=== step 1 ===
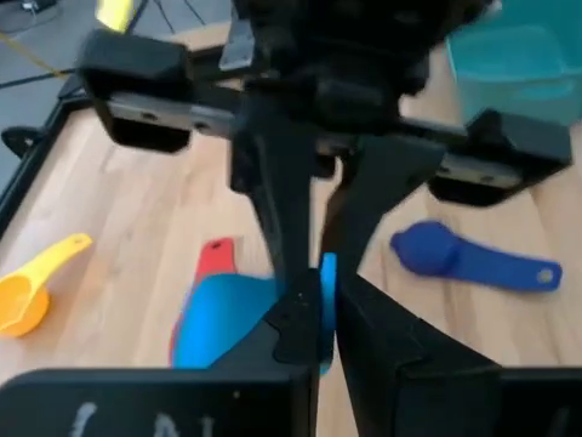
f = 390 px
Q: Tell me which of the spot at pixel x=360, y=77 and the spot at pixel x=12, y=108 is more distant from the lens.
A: The spot at pixel x=12, y=108.
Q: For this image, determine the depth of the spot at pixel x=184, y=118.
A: ~6.0 inches.
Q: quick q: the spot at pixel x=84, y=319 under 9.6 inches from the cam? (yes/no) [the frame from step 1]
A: No.
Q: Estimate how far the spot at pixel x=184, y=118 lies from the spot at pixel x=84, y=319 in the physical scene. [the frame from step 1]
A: ~13.4 inches.
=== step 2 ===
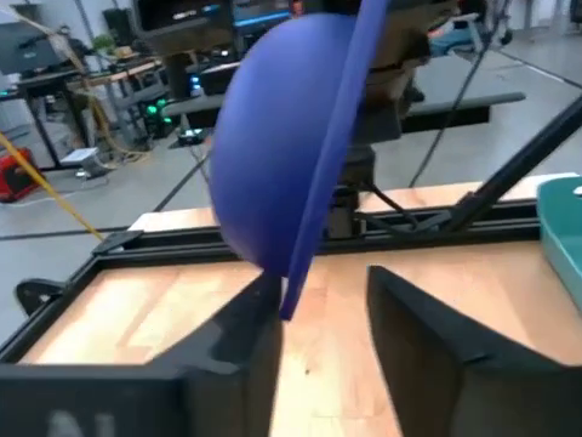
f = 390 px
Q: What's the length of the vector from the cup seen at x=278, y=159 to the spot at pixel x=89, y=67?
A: ~196.0 inches.
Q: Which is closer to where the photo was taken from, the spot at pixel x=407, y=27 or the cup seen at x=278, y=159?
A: The cup seen at x=278, y=159.
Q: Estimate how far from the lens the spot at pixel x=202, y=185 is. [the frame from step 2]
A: ~124.9 inches.
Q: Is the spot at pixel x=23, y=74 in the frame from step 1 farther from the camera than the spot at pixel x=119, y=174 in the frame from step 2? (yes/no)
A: No.
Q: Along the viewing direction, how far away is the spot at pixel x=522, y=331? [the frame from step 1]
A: ~11.7 inches.
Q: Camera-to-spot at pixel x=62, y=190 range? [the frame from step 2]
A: ~145.7 inches.
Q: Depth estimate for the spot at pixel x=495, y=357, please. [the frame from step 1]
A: ~11.4 inches.
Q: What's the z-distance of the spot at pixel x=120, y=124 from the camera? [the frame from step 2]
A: ~171.4 inches.
